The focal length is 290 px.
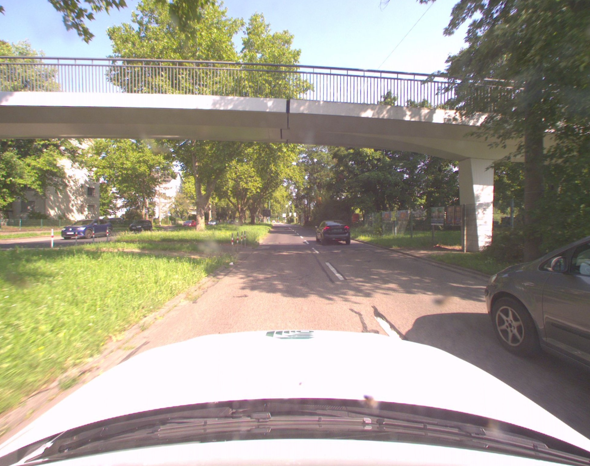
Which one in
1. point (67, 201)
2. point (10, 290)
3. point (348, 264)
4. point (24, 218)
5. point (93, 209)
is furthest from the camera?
point (93, 209)

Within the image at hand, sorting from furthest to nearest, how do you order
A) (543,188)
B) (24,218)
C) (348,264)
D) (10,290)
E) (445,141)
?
(24,218) → (445,141) → (348,264) → (543,188) → (10,290)

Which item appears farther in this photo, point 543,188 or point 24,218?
point 24,218

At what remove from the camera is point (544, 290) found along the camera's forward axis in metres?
2.98

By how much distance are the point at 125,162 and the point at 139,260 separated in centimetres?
3356

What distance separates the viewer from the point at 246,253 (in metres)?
14.1

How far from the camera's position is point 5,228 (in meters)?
27.1

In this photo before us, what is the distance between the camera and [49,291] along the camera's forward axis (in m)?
4.65

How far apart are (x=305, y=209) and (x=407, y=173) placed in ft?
138

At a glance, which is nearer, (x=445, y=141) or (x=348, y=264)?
(x=348, y=264)

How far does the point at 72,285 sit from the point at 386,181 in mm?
24422

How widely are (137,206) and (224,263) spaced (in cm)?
6072

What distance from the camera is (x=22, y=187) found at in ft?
99.7

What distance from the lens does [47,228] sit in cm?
3173

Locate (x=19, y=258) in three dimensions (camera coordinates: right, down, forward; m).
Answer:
(-7.18, 0.64, 7.50)

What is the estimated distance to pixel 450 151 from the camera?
39.3 feet

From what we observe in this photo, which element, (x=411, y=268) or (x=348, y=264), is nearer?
(x=411, y=268)

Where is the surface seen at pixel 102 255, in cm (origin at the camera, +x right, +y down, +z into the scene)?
(-567, 64, 855)

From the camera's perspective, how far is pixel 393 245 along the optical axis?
14598mm

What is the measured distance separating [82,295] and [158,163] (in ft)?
126

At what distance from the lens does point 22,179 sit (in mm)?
26297

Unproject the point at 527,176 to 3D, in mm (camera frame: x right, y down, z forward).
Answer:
(5730, -1391, 7399)

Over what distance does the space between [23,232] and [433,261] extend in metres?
36.3
